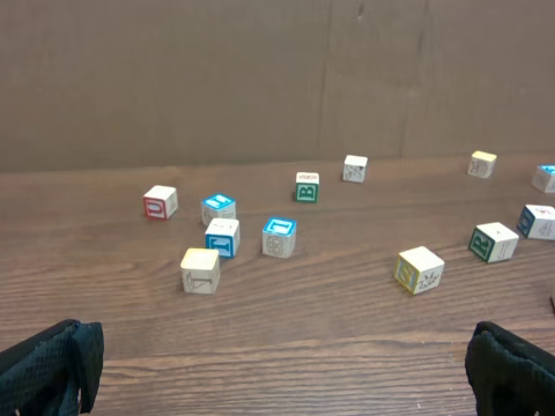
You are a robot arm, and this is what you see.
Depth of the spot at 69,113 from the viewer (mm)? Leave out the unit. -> 586
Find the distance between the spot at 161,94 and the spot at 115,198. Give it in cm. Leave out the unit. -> 18.2
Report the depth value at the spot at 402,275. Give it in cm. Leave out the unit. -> 36.3
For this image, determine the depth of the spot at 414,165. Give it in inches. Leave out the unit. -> 24.8
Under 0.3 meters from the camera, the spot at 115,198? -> No.
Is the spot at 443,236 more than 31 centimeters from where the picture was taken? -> Yes.
